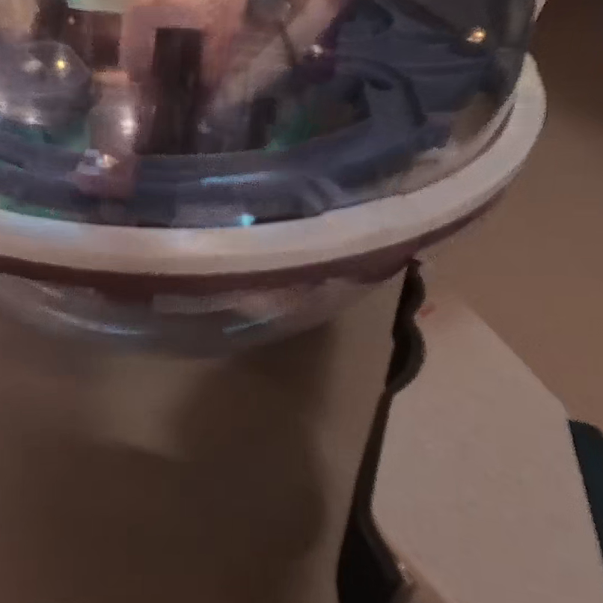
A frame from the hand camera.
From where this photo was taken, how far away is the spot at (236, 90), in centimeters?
7.5 centimeters

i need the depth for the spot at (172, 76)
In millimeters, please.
72 millimeters

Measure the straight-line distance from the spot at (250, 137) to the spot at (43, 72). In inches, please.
1.0 inches

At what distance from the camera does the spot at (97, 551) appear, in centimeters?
15.6 centimeters

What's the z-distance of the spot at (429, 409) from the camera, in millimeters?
93 millimeters

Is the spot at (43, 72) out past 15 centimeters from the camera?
No

